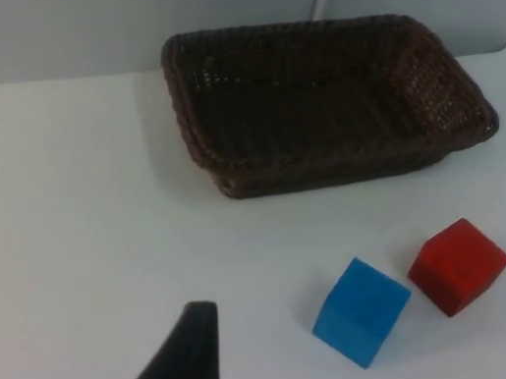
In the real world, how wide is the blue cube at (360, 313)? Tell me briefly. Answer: Probably around 4.8 centimetres.
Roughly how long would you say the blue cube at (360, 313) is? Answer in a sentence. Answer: I'd put the blue cube at (360, 313) at 6.7 centimetres.
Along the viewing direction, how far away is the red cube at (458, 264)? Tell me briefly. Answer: About 47.0 centimetres.
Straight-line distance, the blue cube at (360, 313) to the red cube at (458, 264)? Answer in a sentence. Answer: The distance is about 9.7 centimetres.
